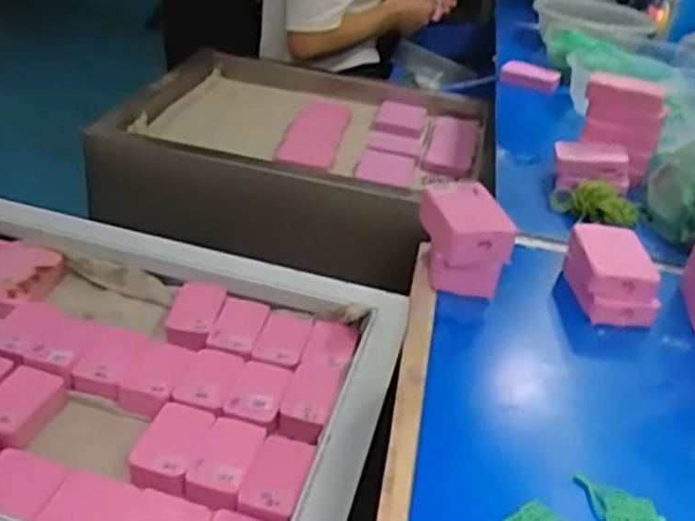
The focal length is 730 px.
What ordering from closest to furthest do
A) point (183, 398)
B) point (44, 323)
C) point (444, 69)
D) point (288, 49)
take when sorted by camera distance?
point (183, 398) < point (44, 323) < point (288, 49) < point (444, 69)

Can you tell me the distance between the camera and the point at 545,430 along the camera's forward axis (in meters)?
0.41

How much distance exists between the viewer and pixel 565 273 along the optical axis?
0.52 metres

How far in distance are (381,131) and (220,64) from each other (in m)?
0.32

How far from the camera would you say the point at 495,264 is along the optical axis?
0.49 meters

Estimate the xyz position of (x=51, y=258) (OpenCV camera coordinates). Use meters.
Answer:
(-0.316, -0.002, 0.774)

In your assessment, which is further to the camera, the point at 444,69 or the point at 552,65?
the point at 444,69

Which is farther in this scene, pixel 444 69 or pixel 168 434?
pixel 444 69

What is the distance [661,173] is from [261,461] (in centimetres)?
43.8

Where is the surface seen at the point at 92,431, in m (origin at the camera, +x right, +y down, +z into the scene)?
(-0.221, 0.148, 0.628)

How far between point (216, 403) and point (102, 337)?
146mm

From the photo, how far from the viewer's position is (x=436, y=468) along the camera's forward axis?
1.231ft

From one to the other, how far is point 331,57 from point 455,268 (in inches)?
31.42

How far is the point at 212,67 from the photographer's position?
3.819 feet

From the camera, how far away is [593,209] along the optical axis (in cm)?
62.0

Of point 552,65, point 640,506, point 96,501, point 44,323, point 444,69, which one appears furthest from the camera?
point 444,69

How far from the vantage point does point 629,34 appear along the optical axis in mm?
1084

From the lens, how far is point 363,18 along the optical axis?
1.20 metres

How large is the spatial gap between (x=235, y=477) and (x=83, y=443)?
15.2 cm

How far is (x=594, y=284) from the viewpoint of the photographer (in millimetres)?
486

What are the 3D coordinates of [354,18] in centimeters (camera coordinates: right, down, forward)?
(1.2, -39.5, 118.4)

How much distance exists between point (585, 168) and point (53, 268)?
0.55 metres

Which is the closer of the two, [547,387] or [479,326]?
[547,387]
